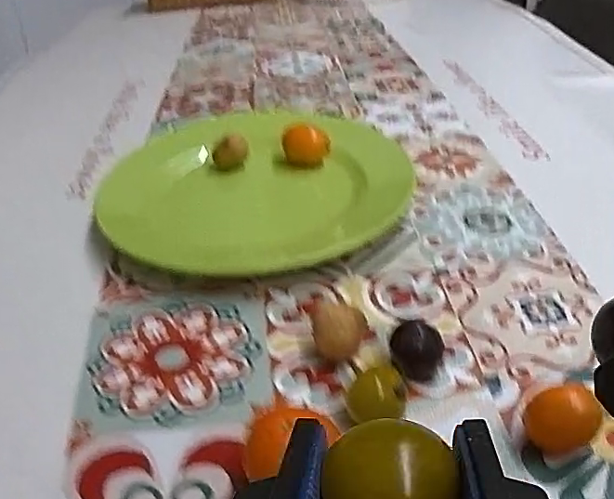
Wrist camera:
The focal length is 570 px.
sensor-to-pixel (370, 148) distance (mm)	422
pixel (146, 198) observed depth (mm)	391
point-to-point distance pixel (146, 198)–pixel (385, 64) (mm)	383
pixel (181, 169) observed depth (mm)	430
